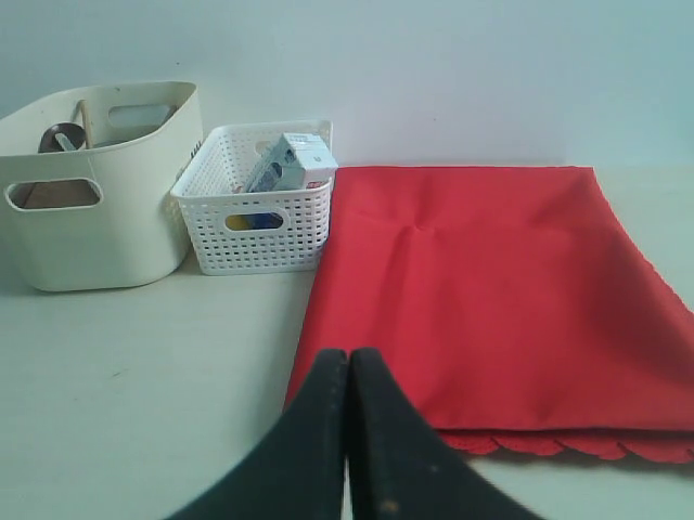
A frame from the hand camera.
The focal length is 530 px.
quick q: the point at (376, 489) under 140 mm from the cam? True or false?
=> True
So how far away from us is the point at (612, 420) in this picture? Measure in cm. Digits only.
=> 32.5
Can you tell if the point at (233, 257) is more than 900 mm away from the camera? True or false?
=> False
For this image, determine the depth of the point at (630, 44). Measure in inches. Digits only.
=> 24.2
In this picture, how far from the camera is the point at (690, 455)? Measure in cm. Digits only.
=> 31.5
